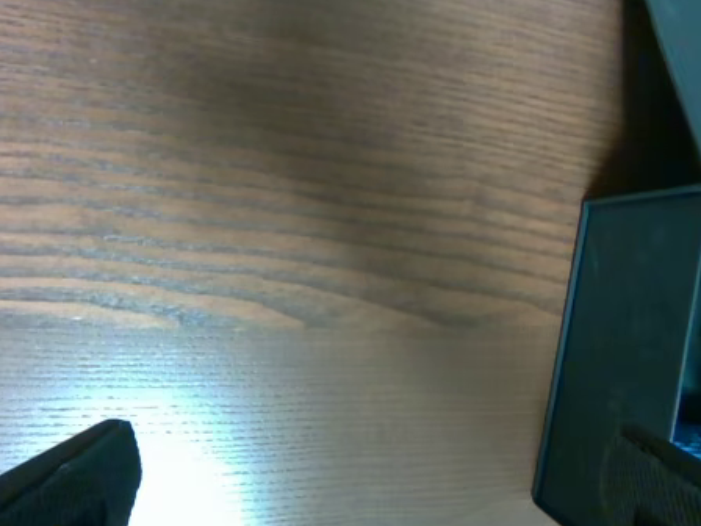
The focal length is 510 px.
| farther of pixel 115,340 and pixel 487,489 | pixel 487,489 |
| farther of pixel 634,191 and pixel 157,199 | pixel 634,191 |
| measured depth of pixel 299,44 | 25 centimetres |
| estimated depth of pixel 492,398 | 29 centimetres |
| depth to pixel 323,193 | 26 centimetres |
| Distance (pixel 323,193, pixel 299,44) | 7 centimetres |
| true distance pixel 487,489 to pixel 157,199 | 24 centimetres |
